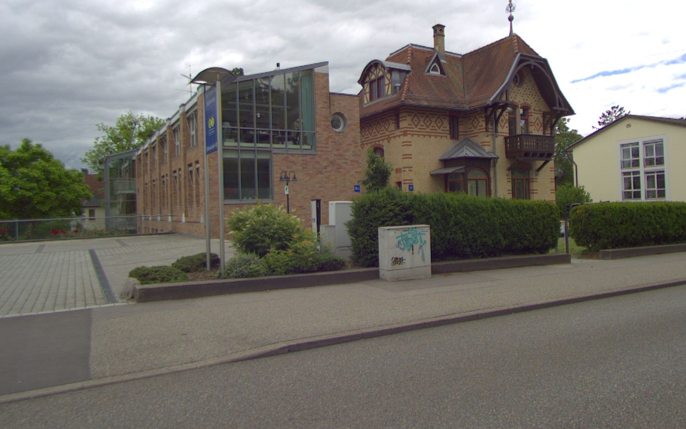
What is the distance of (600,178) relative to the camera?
48.5m

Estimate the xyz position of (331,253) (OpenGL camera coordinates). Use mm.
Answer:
(-263, -853, -10580)

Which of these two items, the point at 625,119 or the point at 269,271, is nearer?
the point at 269,271

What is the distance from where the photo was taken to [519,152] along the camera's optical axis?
24264 mm

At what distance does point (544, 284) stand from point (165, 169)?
21016 millimetres

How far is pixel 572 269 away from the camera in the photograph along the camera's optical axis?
36.2ft

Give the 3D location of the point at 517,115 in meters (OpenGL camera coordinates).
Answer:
(9.89, 5.40, -25.72)

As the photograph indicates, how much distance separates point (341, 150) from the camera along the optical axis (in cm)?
2134

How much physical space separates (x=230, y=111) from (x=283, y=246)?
14651 mm

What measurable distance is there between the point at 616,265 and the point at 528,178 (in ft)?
49.4

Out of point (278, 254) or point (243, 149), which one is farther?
point (243, 149)

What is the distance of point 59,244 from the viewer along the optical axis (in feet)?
53.8

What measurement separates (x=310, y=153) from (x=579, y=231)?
36.7 feet

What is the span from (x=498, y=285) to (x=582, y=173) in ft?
157

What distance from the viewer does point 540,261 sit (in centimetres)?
1221

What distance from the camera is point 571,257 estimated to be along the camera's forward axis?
14533 mm

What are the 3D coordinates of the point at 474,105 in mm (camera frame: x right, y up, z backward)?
(6870, 5505, -23738)

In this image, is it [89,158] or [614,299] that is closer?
[614,299]

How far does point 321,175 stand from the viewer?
2079cm

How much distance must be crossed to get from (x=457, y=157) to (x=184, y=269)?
17.4m

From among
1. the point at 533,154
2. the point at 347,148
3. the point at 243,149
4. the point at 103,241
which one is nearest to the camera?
the point at 103,241

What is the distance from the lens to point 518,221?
12.2 meters

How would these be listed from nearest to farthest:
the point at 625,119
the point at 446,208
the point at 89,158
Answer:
the point at 446,208 < the point at 625,119 < the point at 89,158
